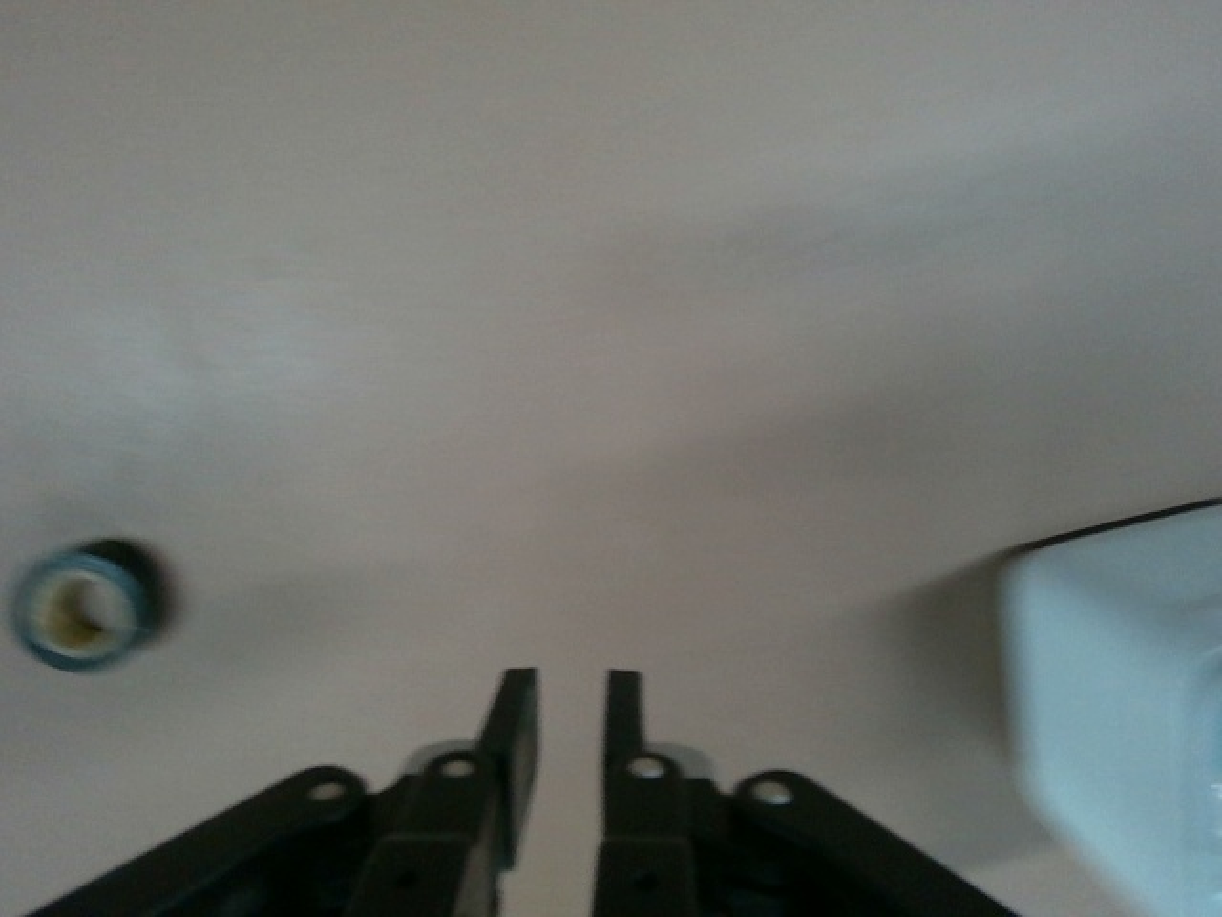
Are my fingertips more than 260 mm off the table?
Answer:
nope
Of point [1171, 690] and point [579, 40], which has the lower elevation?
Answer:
point [579, 40]
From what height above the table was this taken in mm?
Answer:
approx. 309 mm
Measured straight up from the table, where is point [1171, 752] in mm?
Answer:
approx. 84 mm
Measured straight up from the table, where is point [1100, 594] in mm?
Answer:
approx. 42 mm
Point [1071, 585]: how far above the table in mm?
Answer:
approx. 28 mm
